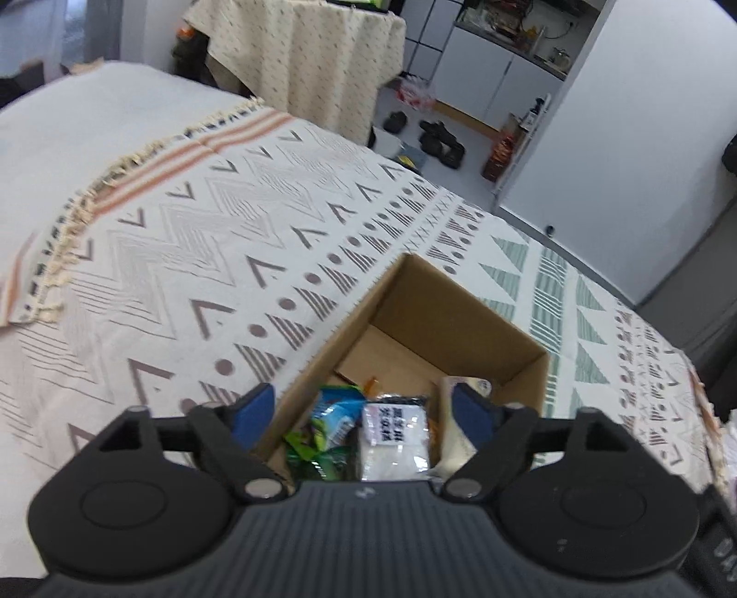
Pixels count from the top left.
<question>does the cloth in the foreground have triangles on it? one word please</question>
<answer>yes</answer>
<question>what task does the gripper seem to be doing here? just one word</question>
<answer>picking</answer>
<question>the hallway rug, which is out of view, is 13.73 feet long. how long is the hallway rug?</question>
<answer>the hallway rug is 13.73 feet long.</answer>
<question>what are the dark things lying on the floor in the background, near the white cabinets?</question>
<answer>they're shoes.</answer>
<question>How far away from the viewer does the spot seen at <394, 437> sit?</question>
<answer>0.222 m.</answer>
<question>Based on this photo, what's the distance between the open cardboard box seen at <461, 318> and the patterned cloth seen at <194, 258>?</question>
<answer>0.273 m.</answer>
